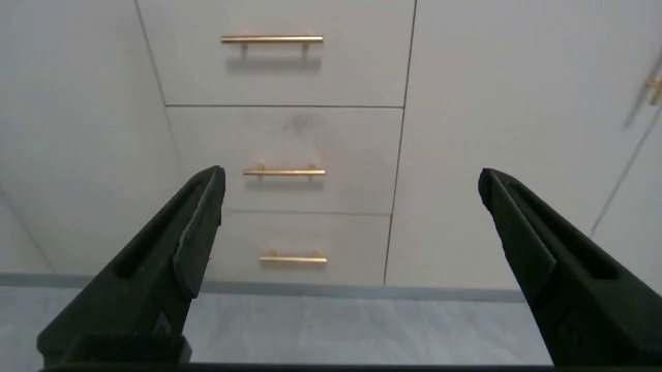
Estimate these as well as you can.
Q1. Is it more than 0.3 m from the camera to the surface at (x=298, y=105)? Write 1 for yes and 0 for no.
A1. 1

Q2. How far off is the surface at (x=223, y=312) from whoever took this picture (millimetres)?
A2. 867 mm

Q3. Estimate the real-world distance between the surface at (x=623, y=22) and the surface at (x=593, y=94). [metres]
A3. 0.115 m

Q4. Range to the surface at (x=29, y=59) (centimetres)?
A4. 55.5 cm

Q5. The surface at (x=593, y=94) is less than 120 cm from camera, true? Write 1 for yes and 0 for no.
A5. 1

